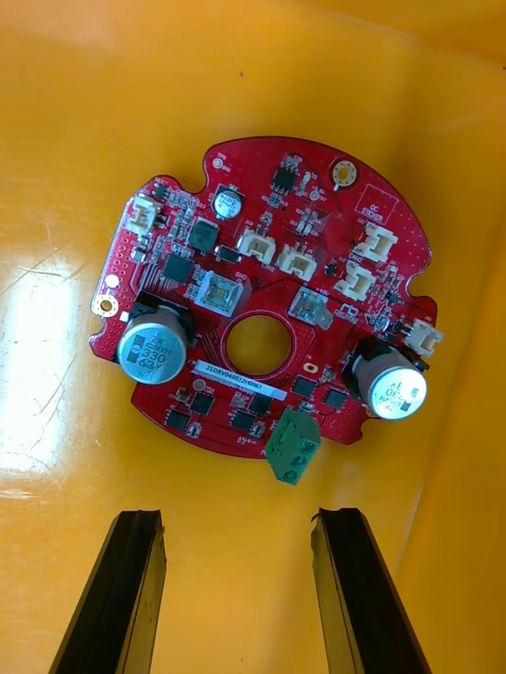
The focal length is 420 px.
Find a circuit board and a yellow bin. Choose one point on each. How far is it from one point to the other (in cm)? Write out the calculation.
Circuit board: at (331, 249), depth: about 10.7 cm
Yellow bin: at (81, 111), depth: about 10.4 cm
Difference across the image: about 7.3 cm
Depth difference = 10.7 - 10.4 = 0.3 cm
Total distance = sqrt(difference across the image^2 + depth difference^2) = sqrt(7.3^2 + 0.3^2) = 7.3 cm
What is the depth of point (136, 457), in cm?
12.6
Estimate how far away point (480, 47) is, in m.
0.113
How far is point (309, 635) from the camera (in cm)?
15.0
